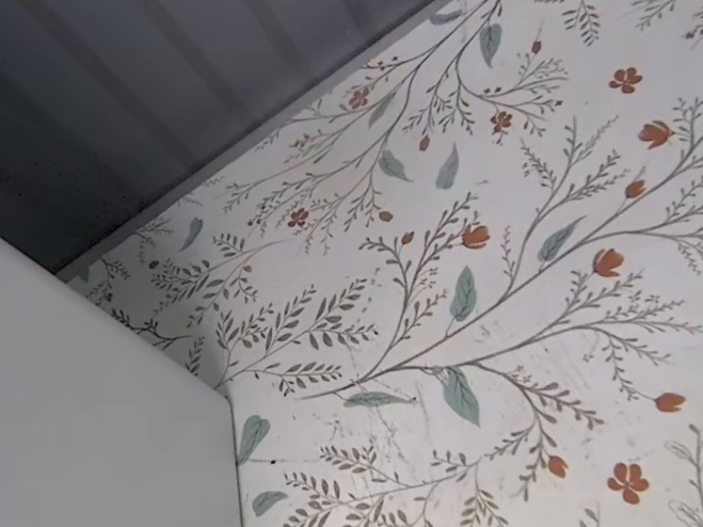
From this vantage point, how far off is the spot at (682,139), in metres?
0.391 m.
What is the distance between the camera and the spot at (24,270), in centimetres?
30.0 cm.
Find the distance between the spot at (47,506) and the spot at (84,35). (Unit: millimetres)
316 mm.
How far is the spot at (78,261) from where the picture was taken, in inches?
22.8 in.
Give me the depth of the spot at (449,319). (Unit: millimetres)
404 mm.
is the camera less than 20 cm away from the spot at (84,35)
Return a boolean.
False
